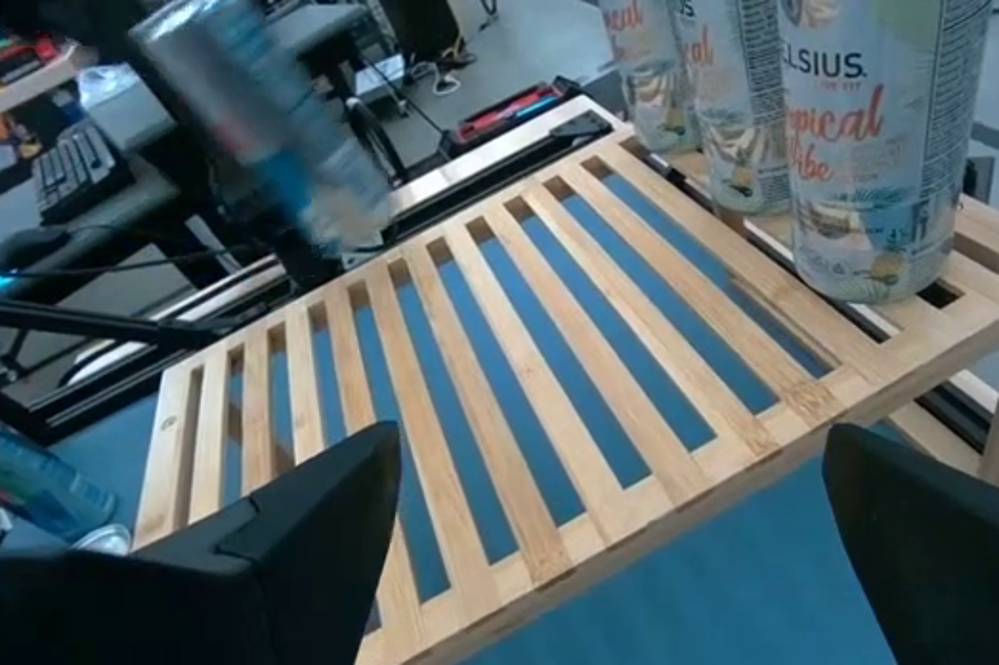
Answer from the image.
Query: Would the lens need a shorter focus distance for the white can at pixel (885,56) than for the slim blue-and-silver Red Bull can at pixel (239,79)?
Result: yes
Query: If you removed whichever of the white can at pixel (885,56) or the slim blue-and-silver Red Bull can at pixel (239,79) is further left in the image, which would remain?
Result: the white can
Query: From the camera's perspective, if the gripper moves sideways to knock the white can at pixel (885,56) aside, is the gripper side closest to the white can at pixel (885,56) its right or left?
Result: right
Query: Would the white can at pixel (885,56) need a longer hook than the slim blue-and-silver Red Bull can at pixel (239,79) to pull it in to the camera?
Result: no
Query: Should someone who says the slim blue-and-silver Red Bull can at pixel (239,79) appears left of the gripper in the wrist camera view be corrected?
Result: no
